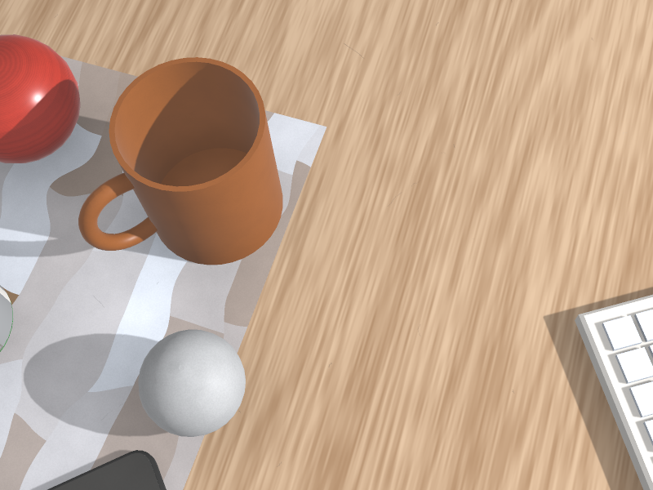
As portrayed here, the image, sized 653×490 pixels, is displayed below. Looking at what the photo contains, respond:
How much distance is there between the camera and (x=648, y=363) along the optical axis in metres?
0.463

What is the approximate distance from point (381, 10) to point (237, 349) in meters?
0.258

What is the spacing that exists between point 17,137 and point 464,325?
0.932ft

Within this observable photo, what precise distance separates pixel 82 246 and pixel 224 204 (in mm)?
124

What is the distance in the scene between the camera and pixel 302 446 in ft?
1.546

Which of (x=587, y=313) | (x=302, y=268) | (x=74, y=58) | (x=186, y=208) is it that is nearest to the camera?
(x=186, y=208)

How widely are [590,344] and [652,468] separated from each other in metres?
0.072

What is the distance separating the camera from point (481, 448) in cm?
46.6

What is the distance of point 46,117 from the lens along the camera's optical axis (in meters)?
0.507

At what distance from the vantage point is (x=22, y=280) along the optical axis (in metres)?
0.521

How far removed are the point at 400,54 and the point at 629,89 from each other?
5.93 inches

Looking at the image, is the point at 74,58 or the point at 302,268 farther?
the point at 74,58

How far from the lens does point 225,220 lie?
1.539ft

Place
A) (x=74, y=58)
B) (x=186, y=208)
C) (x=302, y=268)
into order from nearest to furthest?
(x=186, y=208) < (x=302, y=268) < (x=74, y=58)

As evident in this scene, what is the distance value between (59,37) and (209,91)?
0.557 feet

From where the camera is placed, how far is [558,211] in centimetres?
52.2

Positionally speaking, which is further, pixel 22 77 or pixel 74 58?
pixel 74 58

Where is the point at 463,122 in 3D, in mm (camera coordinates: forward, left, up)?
(551, -88, 78)

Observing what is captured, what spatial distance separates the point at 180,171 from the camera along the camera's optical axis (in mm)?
542

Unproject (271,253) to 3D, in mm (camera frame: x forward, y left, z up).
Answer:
(519, 33, -5)

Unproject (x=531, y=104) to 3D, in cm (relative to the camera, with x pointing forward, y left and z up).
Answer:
(55.4, -13.3, 9.1)

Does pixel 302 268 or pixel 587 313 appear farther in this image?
pixel 302 268

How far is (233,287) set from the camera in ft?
1.678
